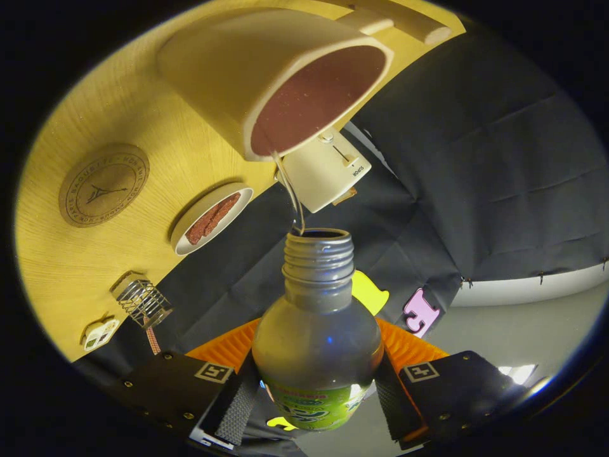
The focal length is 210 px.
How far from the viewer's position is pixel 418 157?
82.5 centimetres

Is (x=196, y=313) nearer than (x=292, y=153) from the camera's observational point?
No

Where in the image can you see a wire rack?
[141, 299]

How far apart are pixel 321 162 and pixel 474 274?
4.830ft

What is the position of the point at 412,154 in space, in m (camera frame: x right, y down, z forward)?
(0.505, -0.409, 0.834)

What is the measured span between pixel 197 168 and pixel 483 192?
1.141 metres

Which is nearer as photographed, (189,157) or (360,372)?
(360,372)

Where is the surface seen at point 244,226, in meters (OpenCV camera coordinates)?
(-0.195, -0.007, 0.657)

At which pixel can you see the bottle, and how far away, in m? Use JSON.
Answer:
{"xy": [317, 337], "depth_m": 0.075}

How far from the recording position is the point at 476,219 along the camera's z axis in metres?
0.855

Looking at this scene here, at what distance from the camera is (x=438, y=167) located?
2.637 ft

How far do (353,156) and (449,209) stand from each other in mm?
841

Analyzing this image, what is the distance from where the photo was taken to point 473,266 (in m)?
1.060

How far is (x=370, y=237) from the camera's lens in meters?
0.862

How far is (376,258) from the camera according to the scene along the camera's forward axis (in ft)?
2.824

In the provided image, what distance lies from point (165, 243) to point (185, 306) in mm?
376

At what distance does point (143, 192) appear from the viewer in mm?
157

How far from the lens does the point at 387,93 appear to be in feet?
2.187

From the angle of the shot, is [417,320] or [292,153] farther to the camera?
[417,320]
